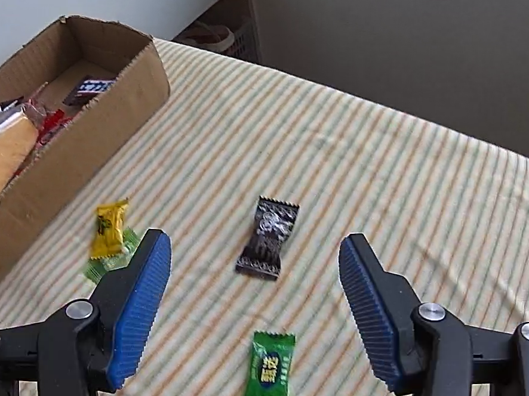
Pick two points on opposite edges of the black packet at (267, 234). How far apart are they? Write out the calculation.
True size ~ 5.2 cm
Edges: (255, 276), (278, 200)
Size in the image = sqrt((278 - 255)**2 + (276 - 200)**2) = 79 px
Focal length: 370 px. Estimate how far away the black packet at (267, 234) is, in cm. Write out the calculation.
Depth = focal length * true size / size in the image = 370 * 5.2 / 79 = 24.4 cm
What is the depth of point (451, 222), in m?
0.221
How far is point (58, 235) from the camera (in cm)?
25.4
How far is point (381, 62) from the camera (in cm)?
73.8
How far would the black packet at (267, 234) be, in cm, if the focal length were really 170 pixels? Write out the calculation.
Depth = focal length * true size / size in the image = 170 * 5.2 / 79 = 11.2 cm
